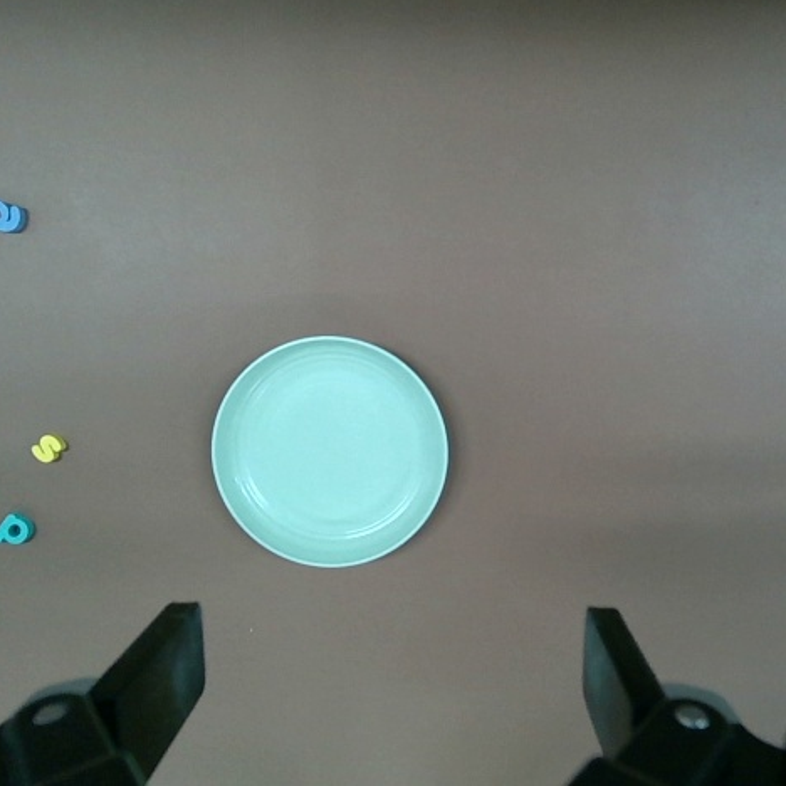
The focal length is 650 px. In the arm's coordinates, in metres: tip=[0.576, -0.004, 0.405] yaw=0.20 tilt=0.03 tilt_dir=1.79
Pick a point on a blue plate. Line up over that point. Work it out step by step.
Blue plate: pixel (328, 445)
Where the gripper would land: (426, 418)
Error right in the image ≈ -0.086 m
Error up in the image ≈ -0.024 m
Image right, in the arm's axes = (cos(yaw), sin(yaw)) = (cos(0.20), sin(0.20)) = (0.980, 0.199)
Image up, in the arm's axes = (-sin(yaw), cos(yaw)) = (-0.199, 0.980)
Move = error right × image right + error up × image up = -0.086 × (0.980, 0.199) + (-0.024) × (-0.199, 0.980) = (-0.080, -0.041) m
New position = tip + move = (0.576, -0.004) + (-0.080, -0.041) = (0.496, -0.045) m
Distance to move = √((-0.080)² + (-0.041)²) = 0.090 m
Lined up before the move (within 0.02 m)? 0.090 ≥ 0.02, so no
